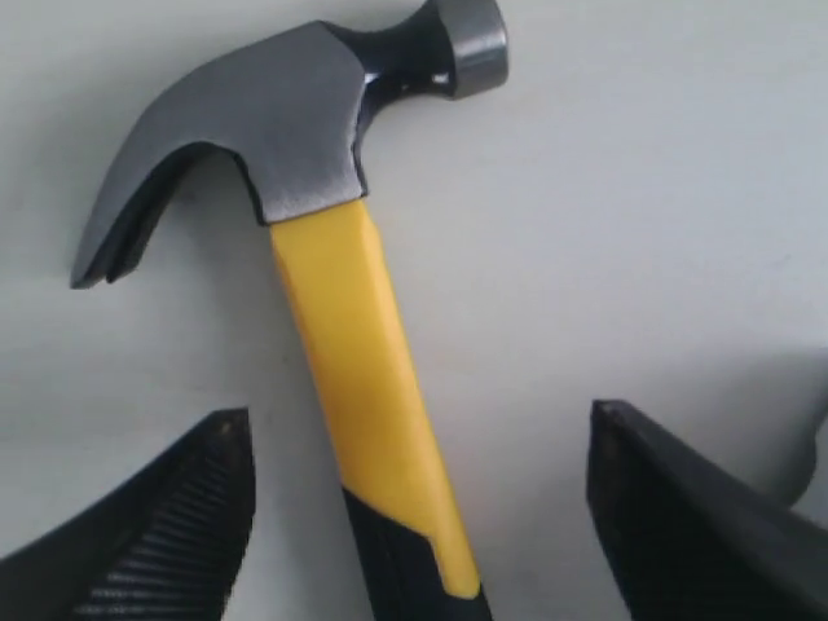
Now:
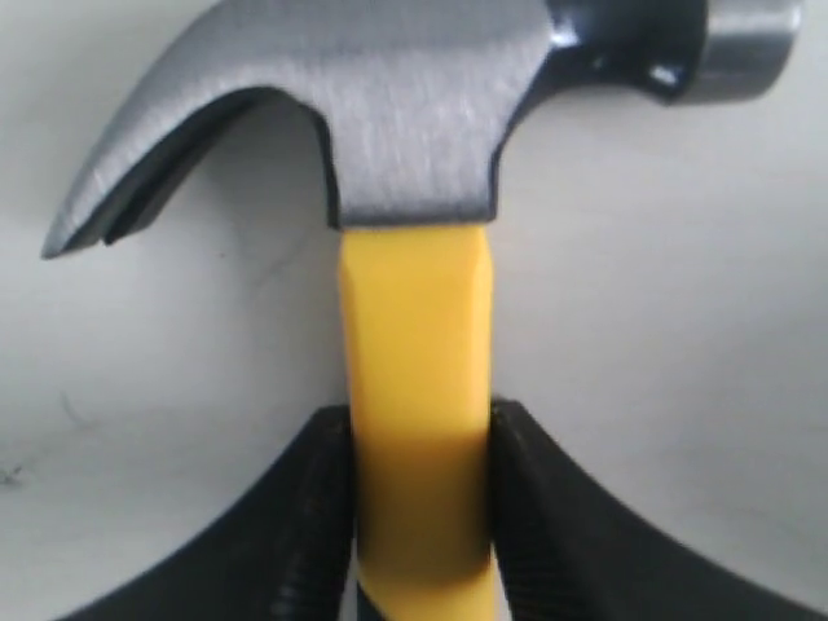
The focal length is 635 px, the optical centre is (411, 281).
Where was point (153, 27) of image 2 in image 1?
[144, 311]
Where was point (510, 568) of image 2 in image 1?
on the gripper
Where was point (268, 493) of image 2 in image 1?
on the gripper
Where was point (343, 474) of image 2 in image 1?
on the gripper
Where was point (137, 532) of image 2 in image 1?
out of view
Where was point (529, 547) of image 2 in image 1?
on the gripper
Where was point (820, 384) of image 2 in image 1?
hidden
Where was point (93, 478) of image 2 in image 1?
out of view
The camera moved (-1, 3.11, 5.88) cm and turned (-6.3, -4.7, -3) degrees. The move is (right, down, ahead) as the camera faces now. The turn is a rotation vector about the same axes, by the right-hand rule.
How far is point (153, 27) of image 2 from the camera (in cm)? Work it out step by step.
In image 1: (144, 311)
Lens distortion: small
Without the rotation = (144, 311) rotated by (6.3, 4.7, 3) degrees = (204, 229)
Shift in y = 229 − 27 = 202 px
Pixels from centre = 229 − 281 = -52 px
Depth = (focal length × move down − pixels from centre × move ahead) / shift = (635 × 3.11 − (-52) × 5.88) / 202 = (1974.85 − (-305.76)) / 202 = 2280.61 / 202 = 11.3 cm
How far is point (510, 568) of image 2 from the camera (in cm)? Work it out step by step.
In image 1: it moves with the camera, so can't triangulate
Depth ≈ 10.1 cm
